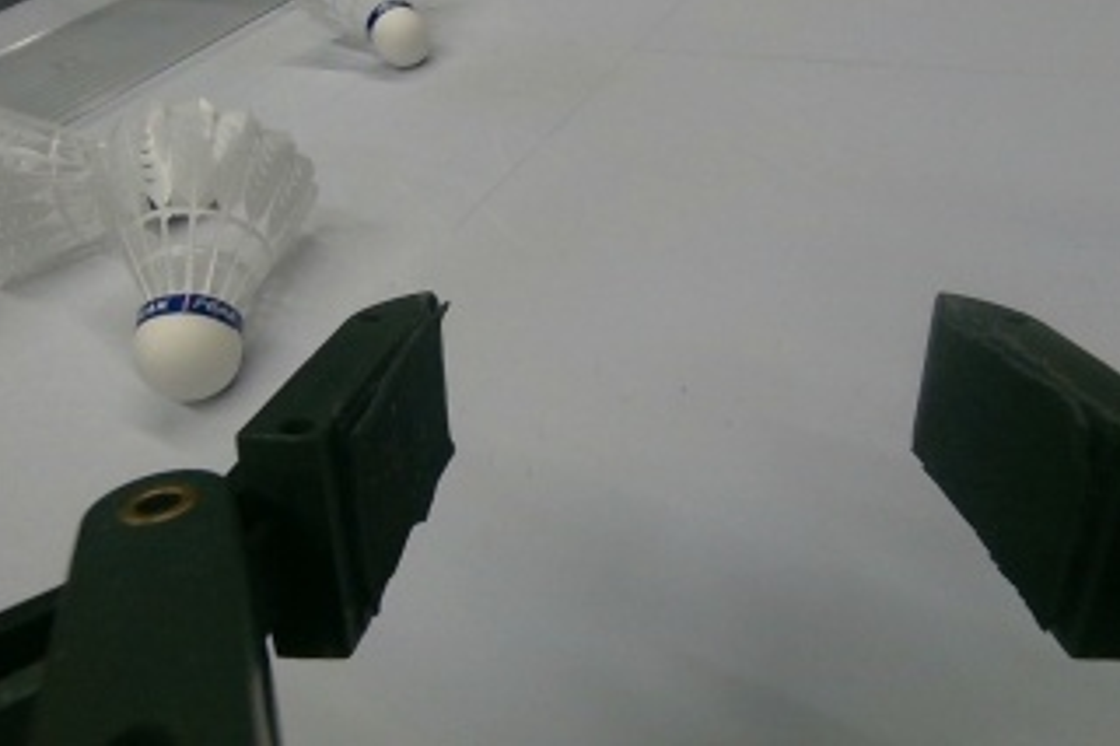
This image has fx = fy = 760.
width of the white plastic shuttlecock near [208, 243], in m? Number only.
0.050
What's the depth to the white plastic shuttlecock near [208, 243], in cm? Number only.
20.4
